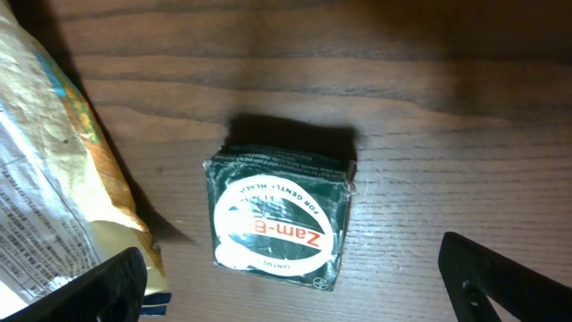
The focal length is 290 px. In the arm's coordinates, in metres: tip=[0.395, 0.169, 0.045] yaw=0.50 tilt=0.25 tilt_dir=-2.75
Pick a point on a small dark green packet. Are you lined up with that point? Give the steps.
Small dark green packet: at (279, 188)
Where the gripper would land: (300, 218)
Offset right in the image ≈ -0.009 m
Offset up in the image ≈ 0.013 m
Image right, in the arm's axes = (cos(yaw), sin(yaw)) = (cos(0.50), sin(0.50)) = (0.878, 0.479)
Image up, in the arm's axes = (-sin(yaw), cos(yaw)) = (-0.479, 0.878)
Move = offset right × image right + offset up × image up = -0.009 × (0.878, 0.479) + 0.013 × (-0.479, 0.878) = (-0.014, 0.007) m
Goal = tip + move = (0.395, 0.169) + (-0.014, 0.007) = (0.381, 0.176) m
Distance to move = √((-0.014)² + 0.007²) = 0.016 m
Lined up (within 0.02 m)? 0.016 < 0.02, so yes
